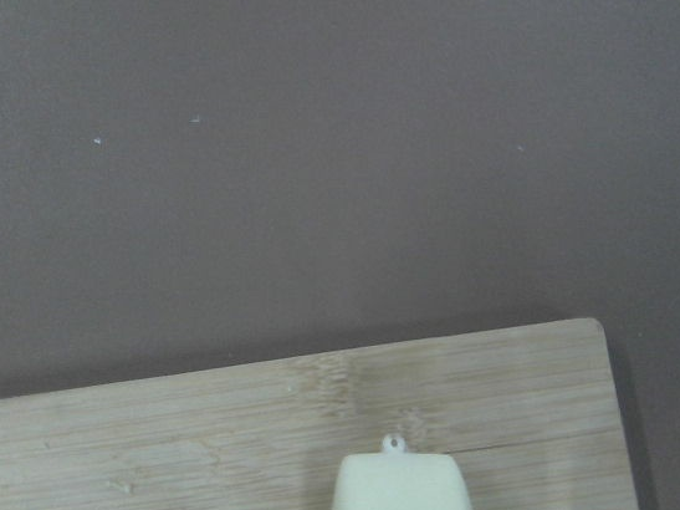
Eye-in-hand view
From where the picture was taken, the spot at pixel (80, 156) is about 208 mm away.
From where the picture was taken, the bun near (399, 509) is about 136 mm away.
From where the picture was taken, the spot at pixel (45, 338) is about 199 mm away.
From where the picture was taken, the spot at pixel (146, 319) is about 199 mm away.
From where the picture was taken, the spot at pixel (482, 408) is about 173 mm away.
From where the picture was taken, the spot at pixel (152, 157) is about 206 mm away.
